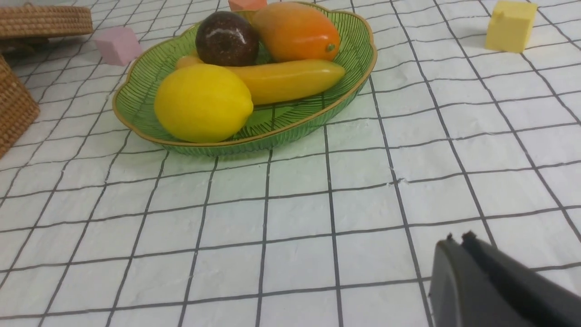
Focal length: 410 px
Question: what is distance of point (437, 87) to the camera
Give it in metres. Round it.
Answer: 0.37

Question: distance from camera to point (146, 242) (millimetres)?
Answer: 298

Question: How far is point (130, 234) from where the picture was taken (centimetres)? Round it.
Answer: 31

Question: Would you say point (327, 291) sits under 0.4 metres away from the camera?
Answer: yes

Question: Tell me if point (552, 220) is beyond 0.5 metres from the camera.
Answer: no

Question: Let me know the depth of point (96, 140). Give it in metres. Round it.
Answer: 0.41

